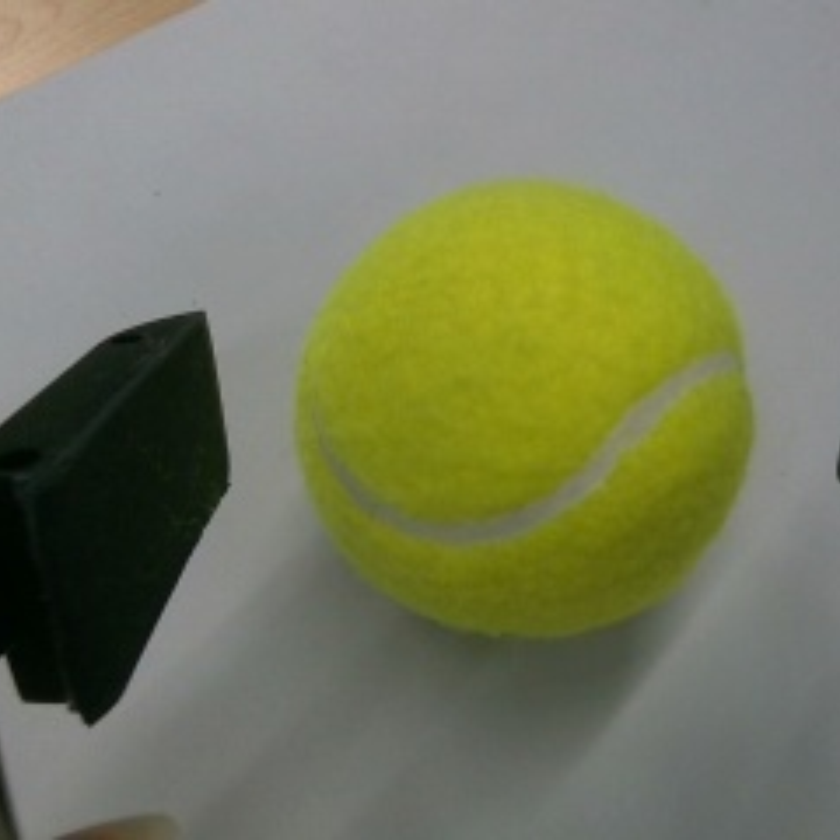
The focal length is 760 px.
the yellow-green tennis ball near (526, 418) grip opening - 5.9cm
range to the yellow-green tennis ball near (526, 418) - 8.4cm
